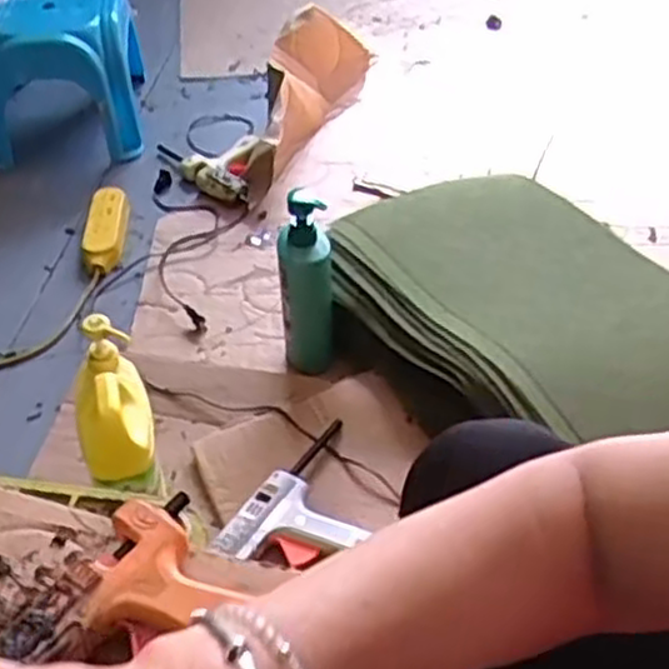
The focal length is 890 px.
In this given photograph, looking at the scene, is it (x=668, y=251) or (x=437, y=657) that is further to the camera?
(x=668, y=251)

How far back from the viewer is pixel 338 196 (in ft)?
4.944

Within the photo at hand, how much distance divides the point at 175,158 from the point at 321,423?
26.86 inches

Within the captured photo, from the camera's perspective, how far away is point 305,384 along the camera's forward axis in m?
1.119

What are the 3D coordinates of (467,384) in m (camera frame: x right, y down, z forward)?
(0.146, 0.056, 0.996)

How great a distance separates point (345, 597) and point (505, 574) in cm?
6.6

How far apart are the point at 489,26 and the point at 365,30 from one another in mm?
260

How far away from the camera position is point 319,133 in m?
1.642

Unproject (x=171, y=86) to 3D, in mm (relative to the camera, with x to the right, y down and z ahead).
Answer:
(-324, -490, 1773)

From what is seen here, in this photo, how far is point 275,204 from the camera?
4.670 ft

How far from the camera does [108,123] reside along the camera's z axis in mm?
1532

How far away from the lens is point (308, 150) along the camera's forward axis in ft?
5.186

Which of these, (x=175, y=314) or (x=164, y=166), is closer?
(x=175, y=314)

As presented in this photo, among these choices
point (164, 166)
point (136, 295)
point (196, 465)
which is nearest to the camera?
point (196, 465)

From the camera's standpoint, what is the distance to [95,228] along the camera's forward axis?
140.9 cm

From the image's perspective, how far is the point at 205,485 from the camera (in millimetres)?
1022

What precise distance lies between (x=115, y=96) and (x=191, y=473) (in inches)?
31.14

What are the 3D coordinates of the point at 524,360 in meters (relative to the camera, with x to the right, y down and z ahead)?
(0.207, 0.029, 0.988)

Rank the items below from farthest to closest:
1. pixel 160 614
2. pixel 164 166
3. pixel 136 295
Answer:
1. pixel 164 166
2. pixel 136 295
3. pixel 160 614

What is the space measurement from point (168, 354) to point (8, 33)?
0.652 meters

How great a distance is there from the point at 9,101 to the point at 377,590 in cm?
144.0

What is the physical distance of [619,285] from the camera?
1104mm

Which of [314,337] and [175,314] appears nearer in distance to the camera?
[314,337]
